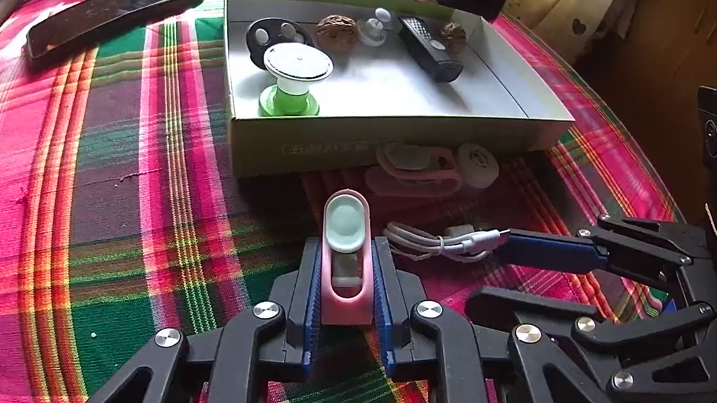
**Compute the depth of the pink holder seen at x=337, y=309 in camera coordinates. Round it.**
Its depth is about 10 cm.

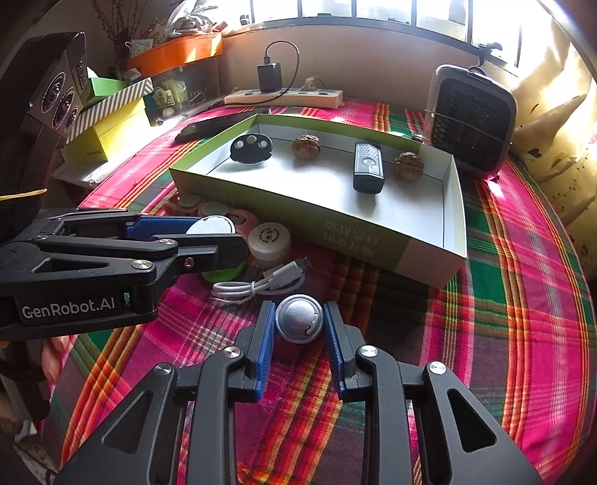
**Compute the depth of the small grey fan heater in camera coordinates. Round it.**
Its depth is about 17 cm.

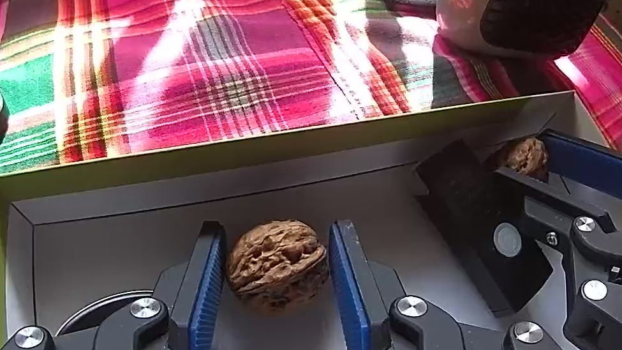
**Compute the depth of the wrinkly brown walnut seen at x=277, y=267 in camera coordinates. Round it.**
Its depth is about 10 cm.

